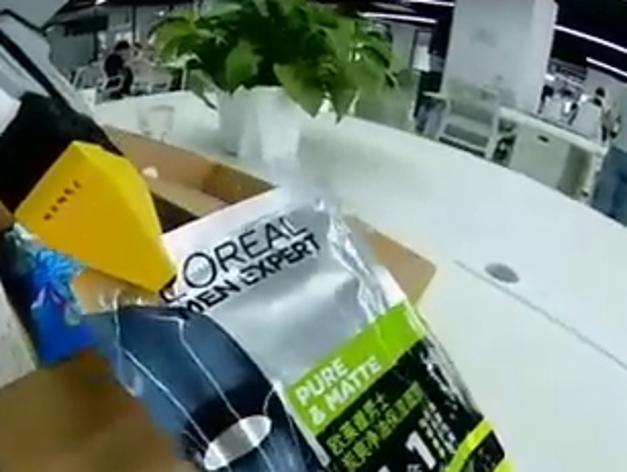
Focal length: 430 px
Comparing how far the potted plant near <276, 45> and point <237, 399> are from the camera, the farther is the potted plant near <276, 45>.
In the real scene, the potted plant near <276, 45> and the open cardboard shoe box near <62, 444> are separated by 61.1cm, point to point.
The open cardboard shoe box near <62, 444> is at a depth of 13.5cm.
